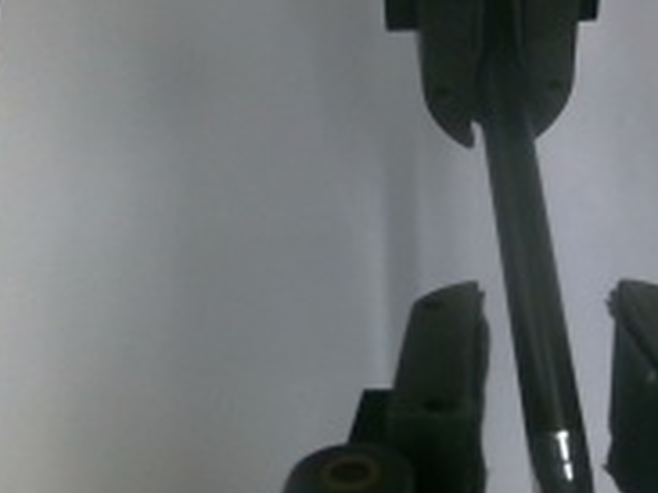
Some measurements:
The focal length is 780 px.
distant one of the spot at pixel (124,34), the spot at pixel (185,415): the spot at pixel (124,34)
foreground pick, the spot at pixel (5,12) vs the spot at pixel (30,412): the spot at pixel (30,412)
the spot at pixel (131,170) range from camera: 8 inches
